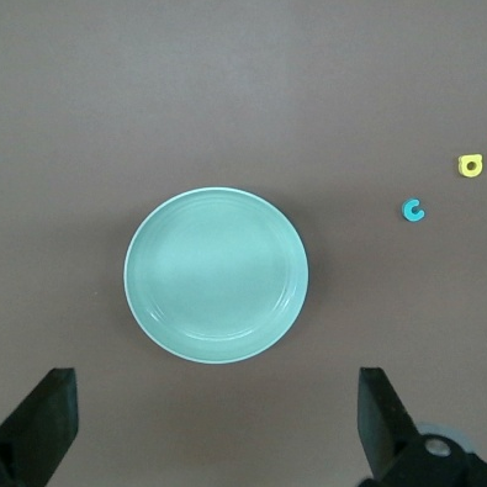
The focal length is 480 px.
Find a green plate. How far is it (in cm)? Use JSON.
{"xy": [216, 265], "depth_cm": 53.5}
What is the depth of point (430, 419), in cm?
58.2
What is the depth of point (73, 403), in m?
0.153
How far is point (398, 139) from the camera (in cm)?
53.1
